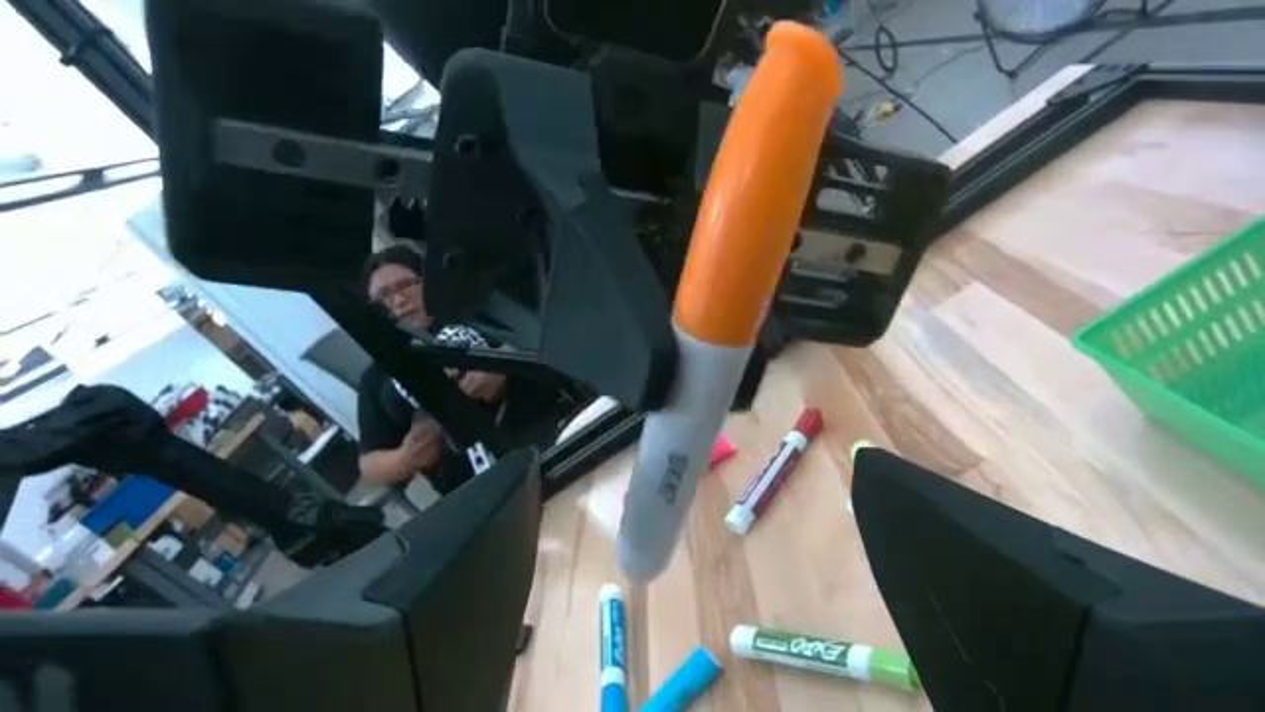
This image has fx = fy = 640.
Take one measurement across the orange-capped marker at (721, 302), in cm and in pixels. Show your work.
True size ≈ 1.2 cm
Endpoints: (678, 289), (763, 316)
Size in the image = √((763 - 678)² + (316 - 289)²) = 89 px
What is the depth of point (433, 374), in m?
0.683
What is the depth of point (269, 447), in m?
3.950
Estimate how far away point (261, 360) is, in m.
4.038
